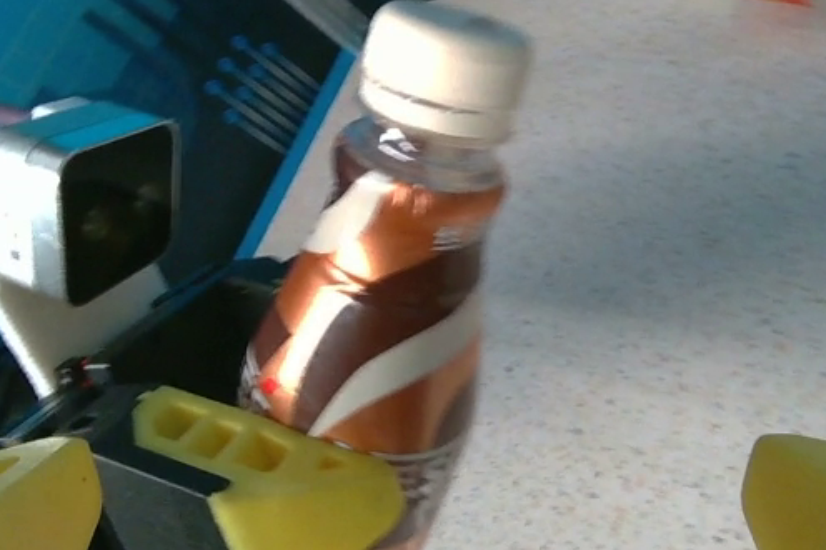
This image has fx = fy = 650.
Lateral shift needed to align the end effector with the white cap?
Something like 5 millimetres right.

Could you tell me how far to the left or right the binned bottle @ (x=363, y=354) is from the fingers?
Looks like 11 millimetres left.

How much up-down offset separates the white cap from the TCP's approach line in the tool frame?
A correction of 44 millimetres up.

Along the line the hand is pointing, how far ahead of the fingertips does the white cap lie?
Something like 55 millimetres.

